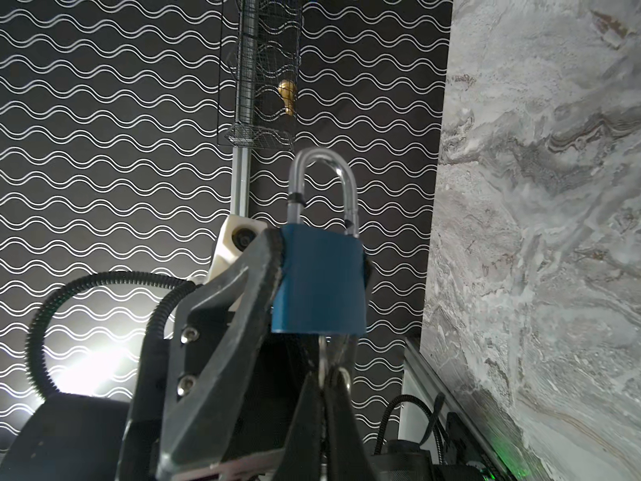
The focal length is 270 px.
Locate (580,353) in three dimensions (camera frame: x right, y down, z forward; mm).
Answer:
(221, 90, 227)

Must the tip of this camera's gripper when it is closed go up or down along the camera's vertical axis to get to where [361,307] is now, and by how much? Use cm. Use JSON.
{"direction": "up", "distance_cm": 2.5}

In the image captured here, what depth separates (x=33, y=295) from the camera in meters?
0.551

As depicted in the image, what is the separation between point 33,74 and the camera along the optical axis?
52.0cm

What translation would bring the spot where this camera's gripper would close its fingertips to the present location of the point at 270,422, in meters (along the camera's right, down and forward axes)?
(-0.022, 0.024, 0.021)

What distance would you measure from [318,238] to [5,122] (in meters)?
0.774

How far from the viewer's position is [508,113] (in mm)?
324

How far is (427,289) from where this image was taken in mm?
520

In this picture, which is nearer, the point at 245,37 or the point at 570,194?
the point at 570,194

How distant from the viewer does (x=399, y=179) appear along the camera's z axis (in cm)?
57.5

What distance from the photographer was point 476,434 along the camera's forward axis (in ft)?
1.153

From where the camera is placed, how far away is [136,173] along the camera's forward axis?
54.2 centimetres

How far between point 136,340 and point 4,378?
10.56 inches

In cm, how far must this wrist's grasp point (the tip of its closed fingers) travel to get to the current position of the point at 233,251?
11.3

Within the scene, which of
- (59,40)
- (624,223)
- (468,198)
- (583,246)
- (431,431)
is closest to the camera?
(624,223)

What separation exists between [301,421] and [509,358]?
0.331 m

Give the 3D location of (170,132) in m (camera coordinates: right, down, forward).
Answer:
(-0.302, -0.204, 0.540)

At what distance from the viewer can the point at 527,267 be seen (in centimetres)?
28.5

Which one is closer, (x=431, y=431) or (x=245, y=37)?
(x=431, y=431)

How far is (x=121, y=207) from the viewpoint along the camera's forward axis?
1.790 ft

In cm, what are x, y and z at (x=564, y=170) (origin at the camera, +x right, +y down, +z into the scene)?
(23.0, -6.1, 24.8)

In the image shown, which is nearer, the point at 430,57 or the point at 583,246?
the point at 583,246

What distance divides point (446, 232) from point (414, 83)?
1.030 ft

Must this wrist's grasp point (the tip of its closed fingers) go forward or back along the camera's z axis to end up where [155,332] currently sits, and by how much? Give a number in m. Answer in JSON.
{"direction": "forward", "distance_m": 0.039}

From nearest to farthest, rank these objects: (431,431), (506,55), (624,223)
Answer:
(624,223) → (506,55) → (431,431)

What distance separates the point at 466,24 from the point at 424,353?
1.782 ft

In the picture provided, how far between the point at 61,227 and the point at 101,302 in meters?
0.159
